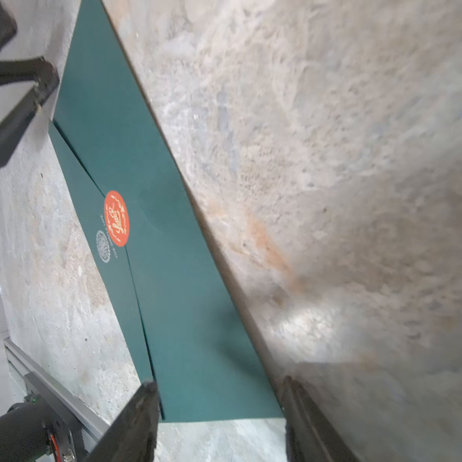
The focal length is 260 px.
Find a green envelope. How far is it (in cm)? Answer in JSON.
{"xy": [189, 345], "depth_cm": 13.0}
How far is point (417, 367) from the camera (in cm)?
6.8
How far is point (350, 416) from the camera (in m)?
0.082
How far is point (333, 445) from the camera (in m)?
0.064
